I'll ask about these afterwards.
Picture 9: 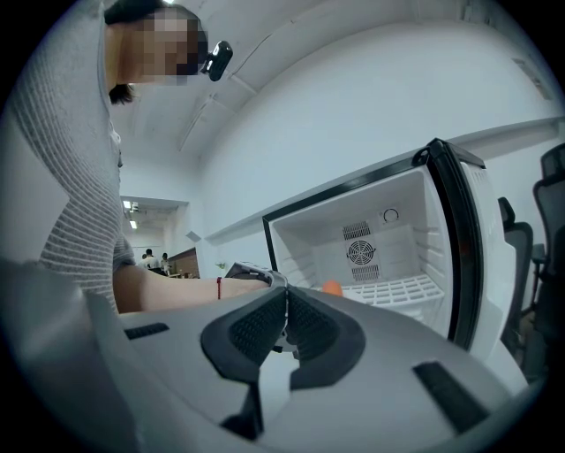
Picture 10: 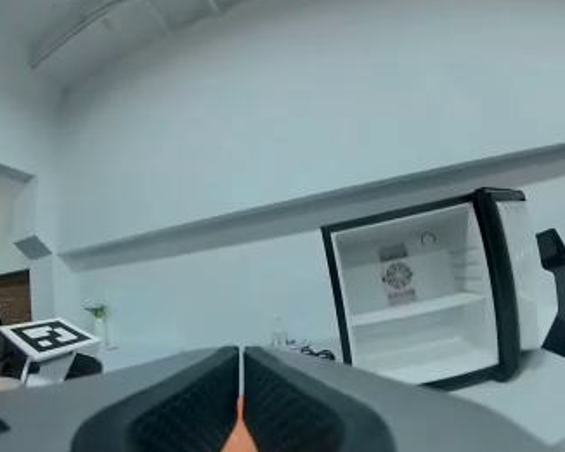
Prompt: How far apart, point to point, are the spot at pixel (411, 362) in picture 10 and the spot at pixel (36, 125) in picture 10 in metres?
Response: 3.054

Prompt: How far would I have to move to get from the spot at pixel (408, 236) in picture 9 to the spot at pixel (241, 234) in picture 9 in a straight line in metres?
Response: 1.565

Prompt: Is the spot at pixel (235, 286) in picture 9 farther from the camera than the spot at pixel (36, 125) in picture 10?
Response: No.

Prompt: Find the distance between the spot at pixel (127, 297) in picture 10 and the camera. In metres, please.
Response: 1.577

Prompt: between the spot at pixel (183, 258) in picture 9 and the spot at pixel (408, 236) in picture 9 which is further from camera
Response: spot at pixel (183, 258) in picture 9

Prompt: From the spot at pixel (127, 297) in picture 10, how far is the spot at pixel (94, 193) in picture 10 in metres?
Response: 0.816

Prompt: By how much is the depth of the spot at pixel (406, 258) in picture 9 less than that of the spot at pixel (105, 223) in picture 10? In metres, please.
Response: 1.228

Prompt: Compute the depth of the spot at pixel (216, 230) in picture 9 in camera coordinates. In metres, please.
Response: 1.721

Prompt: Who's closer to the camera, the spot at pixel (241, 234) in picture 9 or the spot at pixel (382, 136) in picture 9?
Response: spot at pixel (382, 136) in picture 9

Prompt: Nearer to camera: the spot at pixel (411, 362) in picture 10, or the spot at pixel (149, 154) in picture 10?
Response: spot at pixel (411, 362) in picture 10

